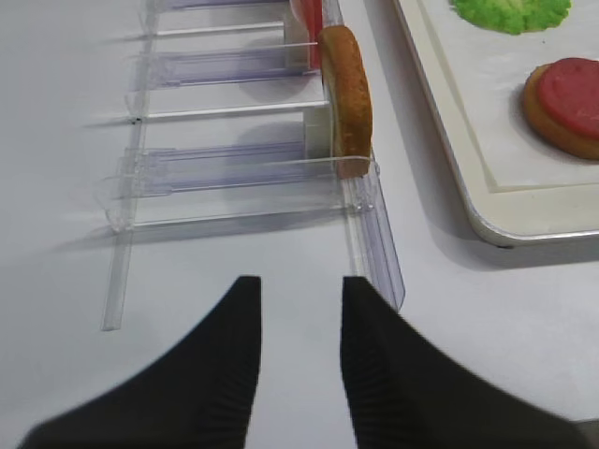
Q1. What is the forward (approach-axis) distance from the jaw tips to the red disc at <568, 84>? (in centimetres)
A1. 25.7 centimetres

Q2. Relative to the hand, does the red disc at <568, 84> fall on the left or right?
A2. right

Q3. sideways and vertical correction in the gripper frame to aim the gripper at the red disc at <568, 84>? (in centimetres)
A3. right 20.6 centimetres and up 2.5 centimetres

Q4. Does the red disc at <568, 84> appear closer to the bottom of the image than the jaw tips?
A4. no

